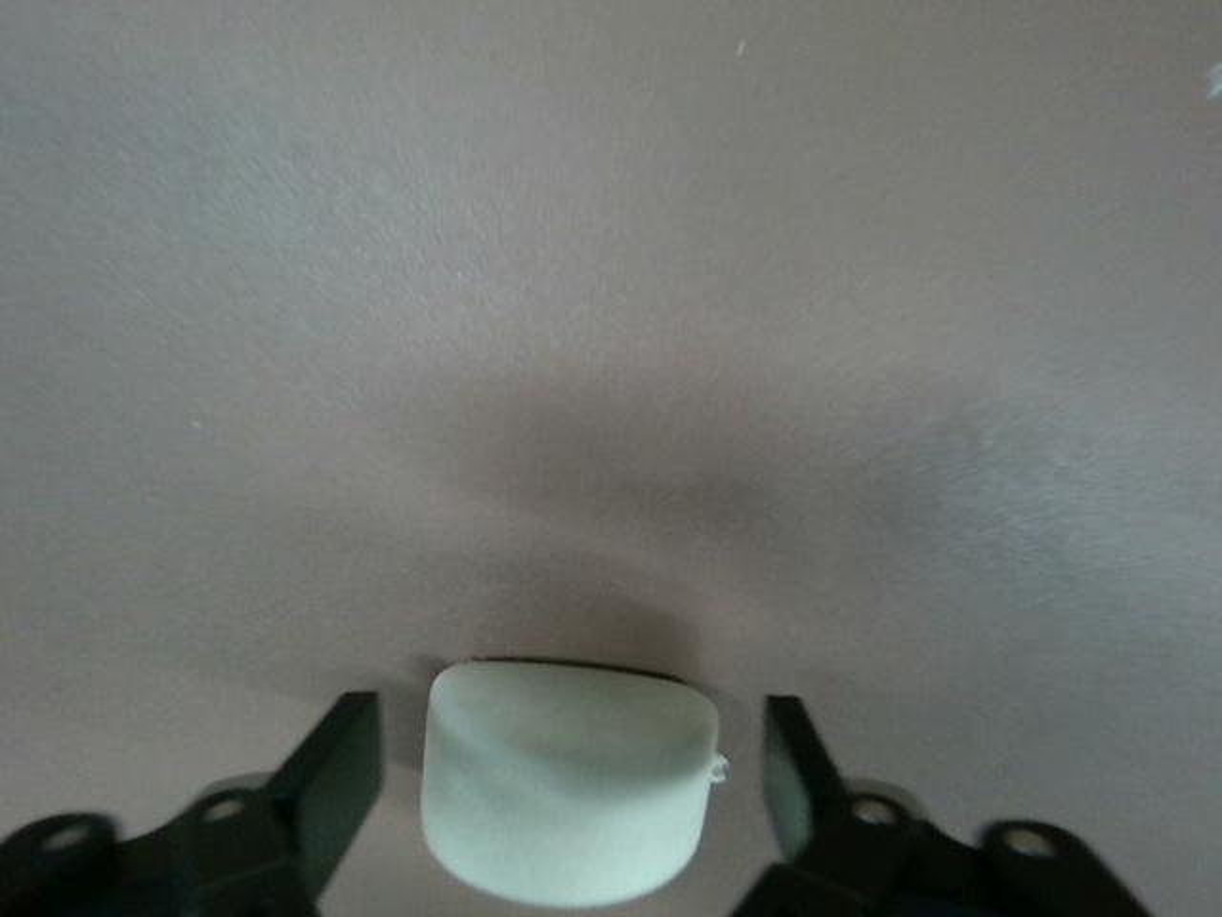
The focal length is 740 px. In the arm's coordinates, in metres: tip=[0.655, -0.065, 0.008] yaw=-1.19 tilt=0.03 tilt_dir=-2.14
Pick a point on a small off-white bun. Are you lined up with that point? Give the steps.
Small off-white bun: at (569, 780)
Spot straight below the gripper: (570, 746)
Error right in the image ≈ 0.001 m
Error up in the image ≈ 0.006 m, ignoring height (the point only appears below the landing spot because of the viewpoint)
Image right, in the arm's axes = (cos(yaw), sin(yaw)) = (cos(-1.19), sin(-1.19)) = (0.372, -0.928)
Image up, in the arm's axes = (-sin(yaw), cos(yaw)) = (0.928, 0.372)
Move = error right × image right + error up × image up = 0.001 × (0.372, -0.928) + 0.006 × (0.928, 0.372) = (0.006, 0.001) m
Target = tip + move = (0.655, -0.065) + (0.006, 0.001) = (0.661, -0.064) m
Length of the move = √(0.006² + 0.001²) = 0.006 m
Lined up (within 0.02 m)? 0.006 < 0.02, so yes
